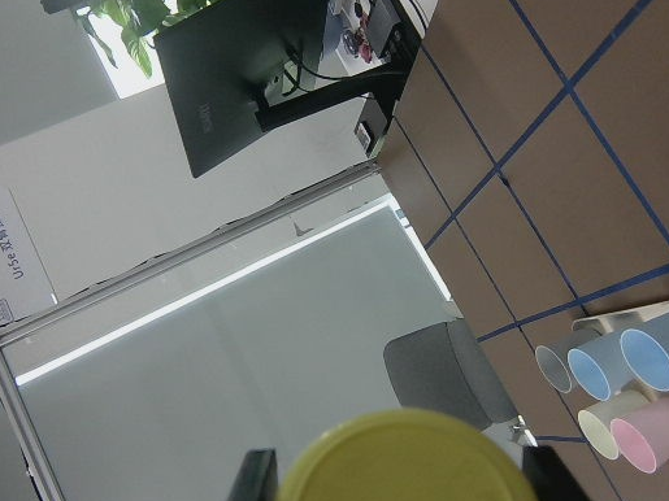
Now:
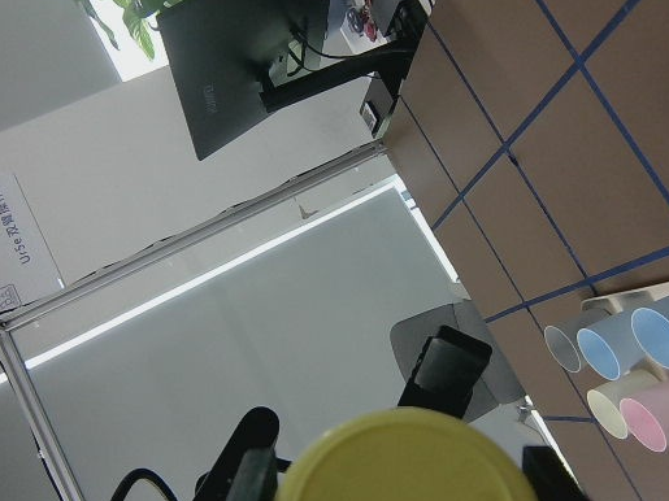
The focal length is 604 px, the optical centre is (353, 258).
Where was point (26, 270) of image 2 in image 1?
[19, 285]
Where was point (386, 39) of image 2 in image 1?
[381, 61]
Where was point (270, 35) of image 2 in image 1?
[267, 56]
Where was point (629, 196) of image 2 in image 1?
[618, 218]
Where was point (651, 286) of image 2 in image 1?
[640, 307]
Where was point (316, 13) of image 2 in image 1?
[311, 35]
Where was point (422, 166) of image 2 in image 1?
[416, 186]
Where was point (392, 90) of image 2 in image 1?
[387, 111]
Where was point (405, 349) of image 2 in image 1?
[398, 367]
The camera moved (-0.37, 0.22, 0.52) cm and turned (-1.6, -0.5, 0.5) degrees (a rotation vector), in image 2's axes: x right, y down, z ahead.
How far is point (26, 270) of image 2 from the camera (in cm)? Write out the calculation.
In image 1: (19, 285)
Lens distortion: small
Corrected for the turn = (19, 285) rotated by (1.6, 0.5, -0.5) degrees = (26, 271)
Shift in y = 271 − 270 = 1 px, too small to triangulate
Depth by eye ≈ 241.3 cm
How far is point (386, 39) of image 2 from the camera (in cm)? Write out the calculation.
In image 1: (381, 61)
Lens distortion: small
Corrected for the turn = (381, 61) rotated by (1.6, 0.5, -0.5) degrees = (385, 42)
Shift in y = 42 − 39 = 3 px, too small to triangulate
Depth by eye ≈ 128.9 cm
